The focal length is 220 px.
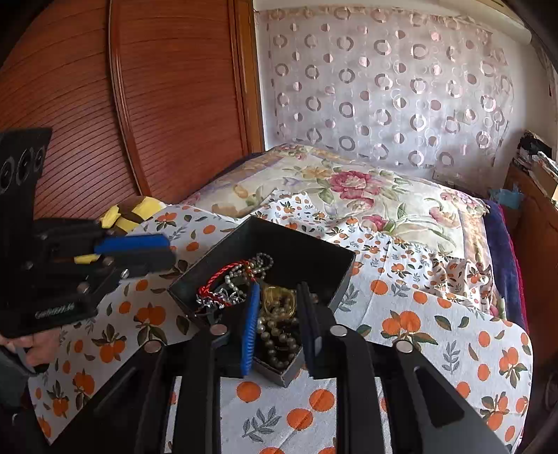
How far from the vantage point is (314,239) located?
0.685 feet

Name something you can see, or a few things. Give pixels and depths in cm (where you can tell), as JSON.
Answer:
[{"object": "black open box", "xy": [307, 244], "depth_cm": 21.6}, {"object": "gold ring", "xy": [276, 297]}, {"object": "wooden wardrobe", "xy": [174, 103], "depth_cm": 77.5}]

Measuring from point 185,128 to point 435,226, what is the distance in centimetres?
117.7

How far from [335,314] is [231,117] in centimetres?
120.4

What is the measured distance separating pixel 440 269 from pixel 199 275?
2.148 ft

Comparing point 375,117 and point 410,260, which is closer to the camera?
point 410,260

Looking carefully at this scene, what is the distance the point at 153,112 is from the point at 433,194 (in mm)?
1349

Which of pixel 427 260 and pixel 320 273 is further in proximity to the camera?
pixel 427 260

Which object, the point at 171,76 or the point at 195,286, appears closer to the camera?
the point at 195,286

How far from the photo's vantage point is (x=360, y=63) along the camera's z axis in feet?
4.40

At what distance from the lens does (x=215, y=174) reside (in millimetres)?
1145

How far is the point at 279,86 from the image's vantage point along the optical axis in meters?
1.84

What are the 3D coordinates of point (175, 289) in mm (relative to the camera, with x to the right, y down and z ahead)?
(-95, 57, 178)

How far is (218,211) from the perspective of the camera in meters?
0.78

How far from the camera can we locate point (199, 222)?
0.35 meters

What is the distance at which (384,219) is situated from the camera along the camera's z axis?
762mm

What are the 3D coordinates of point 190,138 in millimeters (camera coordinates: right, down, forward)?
(-429, -434, 927)

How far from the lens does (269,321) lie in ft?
0.57
